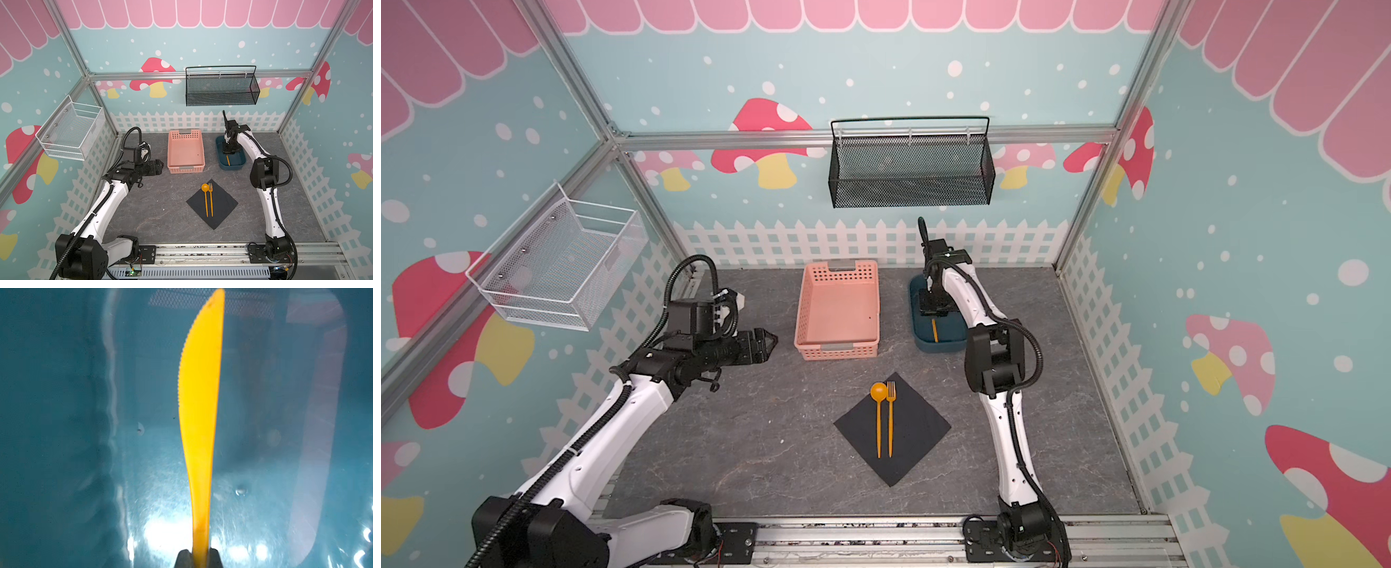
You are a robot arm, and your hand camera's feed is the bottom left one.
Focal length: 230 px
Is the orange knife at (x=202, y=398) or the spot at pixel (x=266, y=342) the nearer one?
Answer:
The orange knife at (x=202, y=398)
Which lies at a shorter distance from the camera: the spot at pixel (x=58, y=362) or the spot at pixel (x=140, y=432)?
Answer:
The spot at pixel (x=58, y=362)
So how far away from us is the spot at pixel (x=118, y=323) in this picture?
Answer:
About 10.7 cm
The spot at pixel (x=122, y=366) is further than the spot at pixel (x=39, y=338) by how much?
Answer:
About 3.4 cm
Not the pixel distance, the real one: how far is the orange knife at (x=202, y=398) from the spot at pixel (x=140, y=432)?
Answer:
About 5.1 cm
